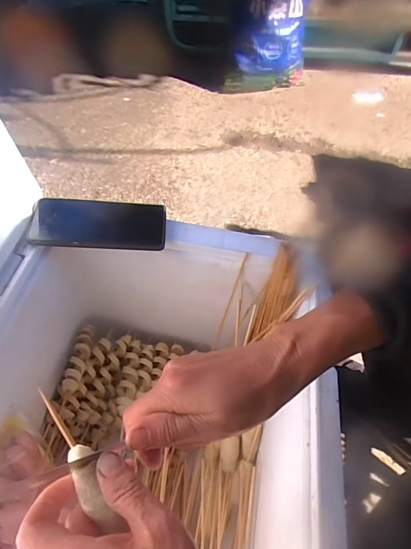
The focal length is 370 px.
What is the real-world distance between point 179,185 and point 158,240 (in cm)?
89.1

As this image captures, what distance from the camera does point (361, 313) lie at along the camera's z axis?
0.27 m

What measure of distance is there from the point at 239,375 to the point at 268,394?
0.077ft

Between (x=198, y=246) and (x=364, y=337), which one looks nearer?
(x=364, y=337)

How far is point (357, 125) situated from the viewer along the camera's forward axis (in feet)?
4.83

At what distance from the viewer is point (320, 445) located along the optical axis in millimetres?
344

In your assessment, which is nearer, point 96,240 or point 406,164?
point 96,240

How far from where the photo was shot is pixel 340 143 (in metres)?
1.42

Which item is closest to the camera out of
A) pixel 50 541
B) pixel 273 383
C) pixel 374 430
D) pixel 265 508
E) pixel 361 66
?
pixel 50 541

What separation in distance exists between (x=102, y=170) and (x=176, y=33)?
0.83 metres

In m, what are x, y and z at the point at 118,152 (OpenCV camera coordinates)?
(-0.328, -0.462, 1.414)

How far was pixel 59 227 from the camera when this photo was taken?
0.45 m

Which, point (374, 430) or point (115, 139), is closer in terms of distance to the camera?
point (374, 430)

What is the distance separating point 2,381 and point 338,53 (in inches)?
73.92

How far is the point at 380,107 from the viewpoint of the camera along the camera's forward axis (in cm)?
162.8

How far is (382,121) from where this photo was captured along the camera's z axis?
148.7cm

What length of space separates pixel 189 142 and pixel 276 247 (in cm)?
108.8

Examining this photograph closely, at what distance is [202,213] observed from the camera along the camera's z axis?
123.1cm

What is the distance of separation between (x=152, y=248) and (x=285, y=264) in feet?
0.53

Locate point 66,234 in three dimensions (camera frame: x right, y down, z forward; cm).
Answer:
(-16.5, -4.8, 44.4)

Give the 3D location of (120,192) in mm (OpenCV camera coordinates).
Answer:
(-297, -284, 1306)

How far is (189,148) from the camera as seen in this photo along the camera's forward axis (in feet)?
4.67

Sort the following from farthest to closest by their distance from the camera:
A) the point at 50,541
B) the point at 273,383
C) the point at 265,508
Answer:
1. the point at 265,508
2. the point at 273,383
3. the point at 50,541
